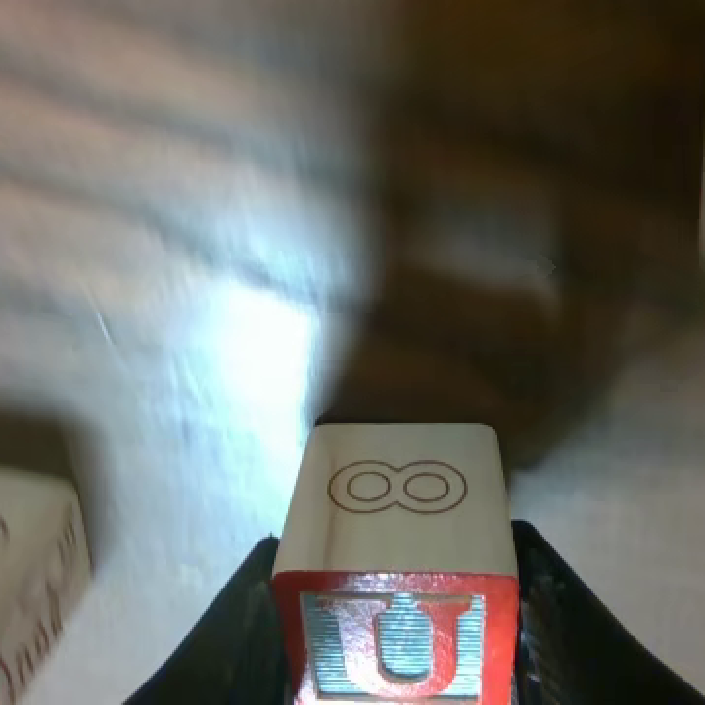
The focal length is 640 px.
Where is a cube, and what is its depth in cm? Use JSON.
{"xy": [396, 555], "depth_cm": 7.7}
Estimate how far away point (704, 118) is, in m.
0.075
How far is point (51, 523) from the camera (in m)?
0.111
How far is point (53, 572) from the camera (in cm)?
11.2
